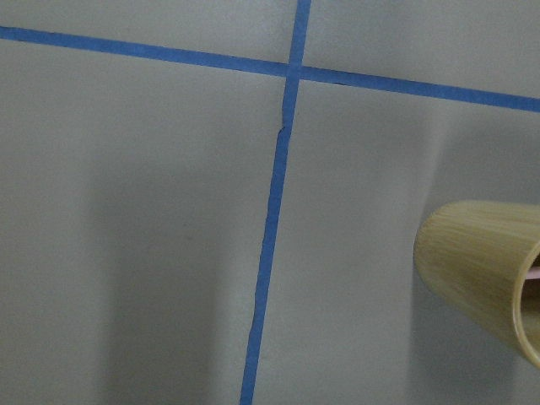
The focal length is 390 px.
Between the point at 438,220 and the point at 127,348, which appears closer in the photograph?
the point at 438,220

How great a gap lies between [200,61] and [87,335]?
0.770ft

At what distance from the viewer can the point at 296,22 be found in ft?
0.974

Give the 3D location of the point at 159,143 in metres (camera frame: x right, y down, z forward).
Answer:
(-0.087, -0.045, 0.303)

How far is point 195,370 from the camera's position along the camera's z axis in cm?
31.4

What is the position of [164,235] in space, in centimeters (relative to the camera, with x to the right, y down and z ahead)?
(-8.4, 2.7, 30.7)

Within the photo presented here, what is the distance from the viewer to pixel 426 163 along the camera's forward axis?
0.302 meters

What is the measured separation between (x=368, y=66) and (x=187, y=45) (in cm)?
13.9

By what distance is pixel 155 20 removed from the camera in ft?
0.977

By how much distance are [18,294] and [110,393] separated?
0.108 meters

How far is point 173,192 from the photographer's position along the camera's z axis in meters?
0.305

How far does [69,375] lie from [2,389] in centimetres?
5.8

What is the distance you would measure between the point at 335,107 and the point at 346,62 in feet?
0.116

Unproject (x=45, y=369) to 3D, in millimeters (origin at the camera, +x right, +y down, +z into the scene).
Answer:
(-182, 137, 315)

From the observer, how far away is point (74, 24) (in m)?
0.299

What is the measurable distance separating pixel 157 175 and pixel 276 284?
0.415ft

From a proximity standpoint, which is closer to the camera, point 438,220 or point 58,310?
point 438,220

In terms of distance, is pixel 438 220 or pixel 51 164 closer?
pixel 438 220

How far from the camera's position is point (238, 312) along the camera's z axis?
1.018 ft

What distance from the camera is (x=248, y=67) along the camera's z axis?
0.299 metres

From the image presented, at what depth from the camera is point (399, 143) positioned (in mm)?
301
